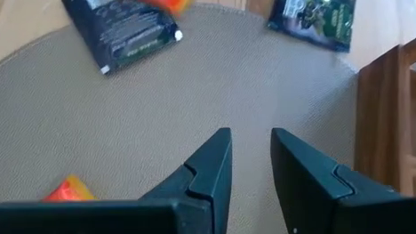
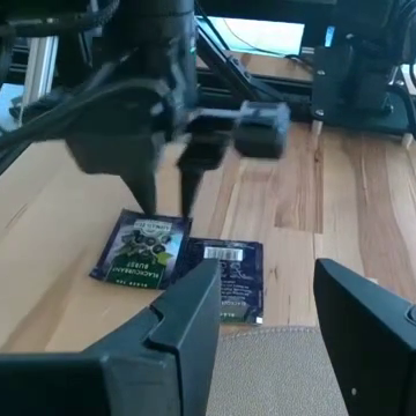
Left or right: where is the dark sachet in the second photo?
Left
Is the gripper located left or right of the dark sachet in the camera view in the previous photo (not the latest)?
Left
